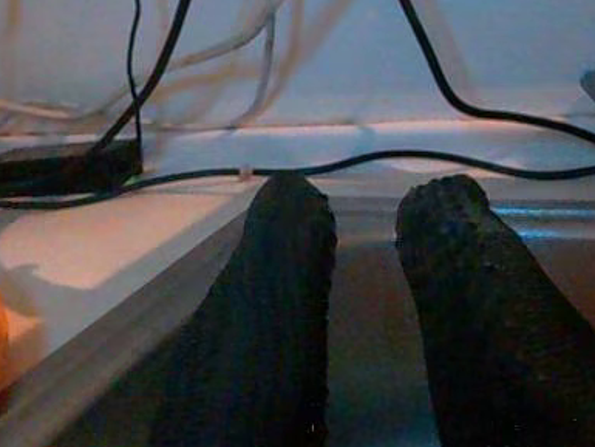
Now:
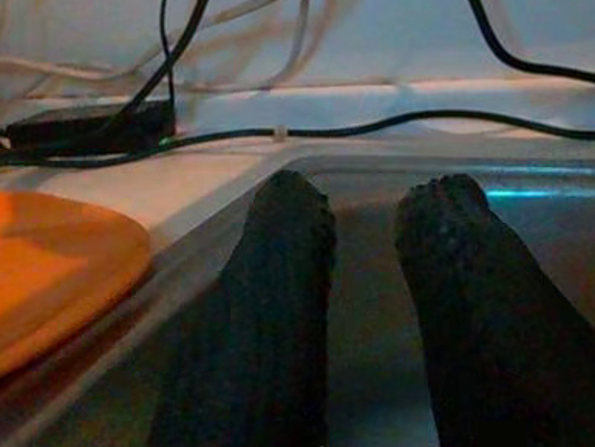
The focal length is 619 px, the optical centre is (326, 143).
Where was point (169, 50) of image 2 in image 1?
[136, 91]
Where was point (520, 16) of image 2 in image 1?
[473, 62]
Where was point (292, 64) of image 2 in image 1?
[258, 105]
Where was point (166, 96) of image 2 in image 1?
[133, 135]
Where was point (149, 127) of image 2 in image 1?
[116, 166]
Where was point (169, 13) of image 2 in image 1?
[136, 55]
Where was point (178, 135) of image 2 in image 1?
[145, 174]
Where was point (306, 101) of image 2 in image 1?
[271, 141]
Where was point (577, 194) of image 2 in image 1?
[527, 234]
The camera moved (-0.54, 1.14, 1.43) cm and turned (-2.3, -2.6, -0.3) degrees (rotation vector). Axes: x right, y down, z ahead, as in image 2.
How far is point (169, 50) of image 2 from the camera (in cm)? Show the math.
In image 1: (136, 91)
Lens distortion: small
Without the rotation = (136, 91) rotated by (2.3, 2.6, 0.3) degrees = (166, 66)
Shift in y = 66 - 50 = 16 px
Pixels from centre = 66 - 143 = -77 px
Depth = (focal length · move down - pixels from centre · move ahead) / shift = (619 · 1.14 - (-77) · 1.43) / 16 = (705.66 - (-110.11)) / 16 = 815.77 / 16 = 51.0 cm
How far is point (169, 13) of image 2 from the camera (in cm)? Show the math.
In image 1: (136, 55)
Lens distortion: small
Without the rotation = (136, 55) rotated by (2.3, 2.6, 0.3) degrees = (166, 30)
Shift in y = 30 - 13 = 17 px
Pixels from centre = 30 - 143 = -113 px
Depth = (focal length · move down - pixels from centre · move ahead) / shift = (619 · 1.14 - (-113) · 1.43) / 17 = (705.66 - (-161.59)) / 17 = 867.25 / 17 = 51.0 cm
